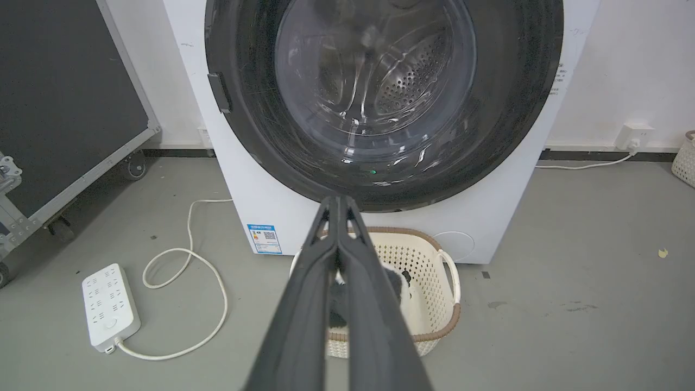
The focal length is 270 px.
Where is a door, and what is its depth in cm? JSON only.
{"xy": [256, 124], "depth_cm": 44.6}
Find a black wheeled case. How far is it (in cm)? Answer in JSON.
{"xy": [64, 109], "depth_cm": 74.9}
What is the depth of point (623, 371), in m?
0.475
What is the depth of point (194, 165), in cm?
116.7
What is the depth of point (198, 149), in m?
1.207
